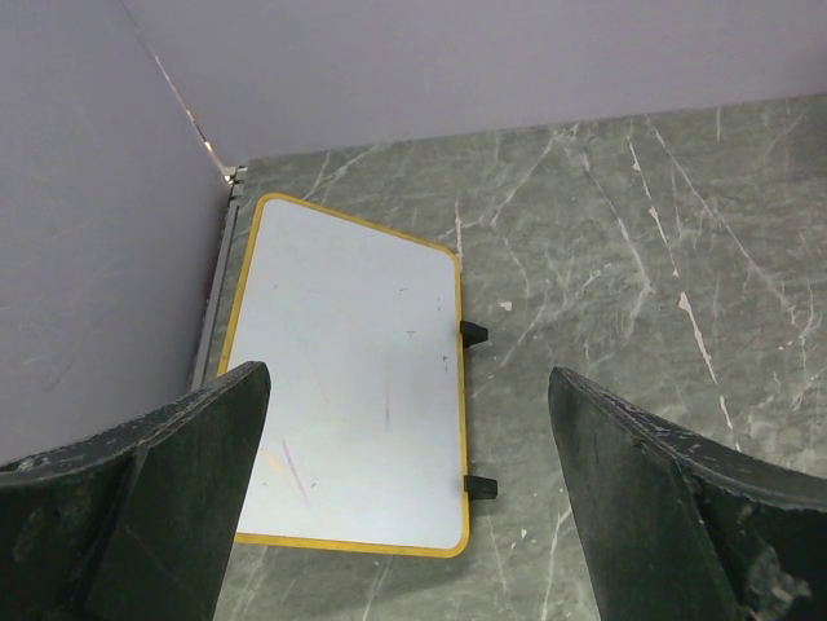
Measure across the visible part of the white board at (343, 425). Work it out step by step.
True span ≈ 29.5 cm
Endpoints: (336, 214), (348, 549)
Apparent span = √((348 − 336)² + (549 − 214)²) = 335 px
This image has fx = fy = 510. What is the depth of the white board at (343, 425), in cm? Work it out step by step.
Distance = focal length × true span ÷ apparent span = 510 × 29.5 ÷ 335 = 44.9 cm
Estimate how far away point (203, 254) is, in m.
0.632
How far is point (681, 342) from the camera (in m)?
0.488
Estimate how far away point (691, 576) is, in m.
0.072
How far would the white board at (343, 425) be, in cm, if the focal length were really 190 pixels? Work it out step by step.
Distance = focal length × true span ÷ apparent span = 190 × 29.5 ÷ 335 = 16.7 cm
